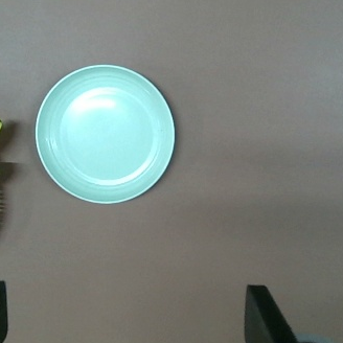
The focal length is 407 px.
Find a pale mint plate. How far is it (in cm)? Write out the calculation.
Location: (103, 135)
Opposite edges: (35, 134), (175, 134)
Size in pixels = 175 - 35 = 140 px
Real size ~ 19.9 cm
Distance = focal length * real size / size in pixels = 407 * 19.9 / 140 = 57.9 cm
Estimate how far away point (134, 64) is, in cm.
58.8
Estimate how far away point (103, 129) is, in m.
0.60
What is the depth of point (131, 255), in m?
0.62
